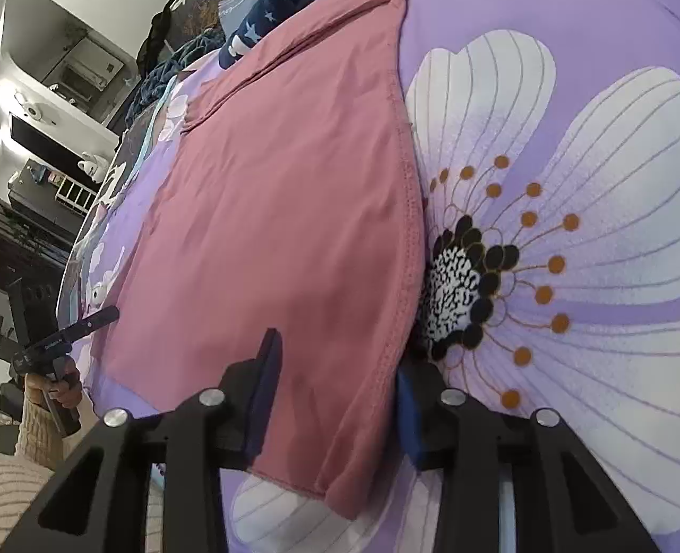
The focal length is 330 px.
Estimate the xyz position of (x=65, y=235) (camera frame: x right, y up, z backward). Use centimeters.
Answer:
(-386.7, 50.3, -336.9)

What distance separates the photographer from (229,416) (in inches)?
3.04

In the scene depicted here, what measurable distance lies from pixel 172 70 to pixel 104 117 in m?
2.86

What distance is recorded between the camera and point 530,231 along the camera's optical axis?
9.4 cm

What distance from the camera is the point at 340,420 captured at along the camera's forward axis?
0.373 feet

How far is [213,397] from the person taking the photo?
7.9 centimetres

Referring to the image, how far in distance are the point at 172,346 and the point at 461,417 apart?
0.686 feet

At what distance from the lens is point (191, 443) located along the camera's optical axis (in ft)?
0.20

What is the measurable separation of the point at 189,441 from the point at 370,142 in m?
0.15

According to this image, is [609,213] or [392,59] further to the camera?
[392,59]

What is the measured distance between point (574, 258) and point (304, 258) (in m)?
0.12

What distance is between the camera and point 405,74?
164 mm

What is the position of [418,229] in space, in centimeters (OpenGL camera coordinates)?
(3.0, 1.8, -12.3)

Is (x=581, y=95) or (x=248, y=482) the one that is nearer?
(x=581, y=95)

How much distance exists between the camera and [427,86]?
0.15 meters

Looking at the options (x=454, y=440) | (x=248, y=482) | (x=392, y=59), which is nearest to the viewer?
(x=454, y=440)

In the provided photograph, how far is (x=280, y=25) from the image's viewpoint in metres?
0.40

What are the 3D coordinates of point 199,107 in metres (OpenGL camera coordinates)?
(-0.245, 0.292, -0.477)

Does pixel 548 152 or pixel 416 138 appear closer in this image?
pixel 548 152

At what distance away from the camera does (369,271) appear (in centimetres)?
13.2

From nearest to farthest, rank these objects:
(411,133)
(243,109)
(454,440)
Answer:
1. (454,440)
2. (411,133)
3. (243,109)

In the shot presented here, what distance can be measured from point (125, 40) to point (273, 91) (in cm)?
212.7

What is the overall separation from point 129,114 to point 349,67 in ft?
4.99
